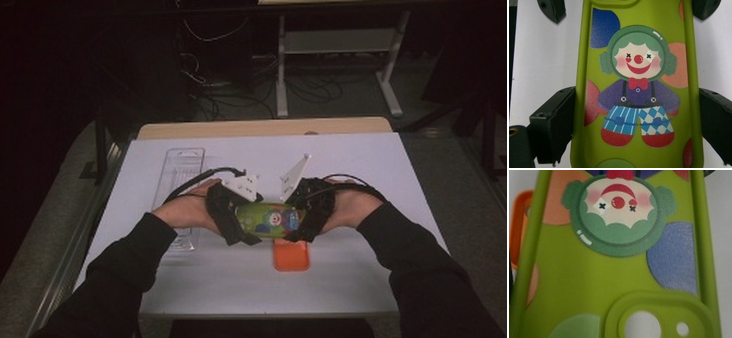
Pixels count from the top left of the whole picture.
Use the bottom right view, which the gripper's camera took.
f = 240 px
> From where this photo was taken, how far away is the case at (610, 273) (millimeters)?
Around 85 millimeters
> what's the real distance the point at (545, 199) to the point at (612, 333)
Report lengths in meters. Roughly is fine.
Around 0.06 meters
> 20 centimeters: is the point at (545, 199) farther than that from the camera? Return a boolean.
False
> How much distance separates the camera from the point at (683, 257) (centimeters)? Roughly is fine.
Around 9 centimeters
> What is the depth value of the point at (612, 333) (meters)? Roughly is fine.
Around 0.08 meters
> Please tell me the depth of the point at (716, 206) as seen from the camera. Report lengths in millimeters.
Around 229 millimeters
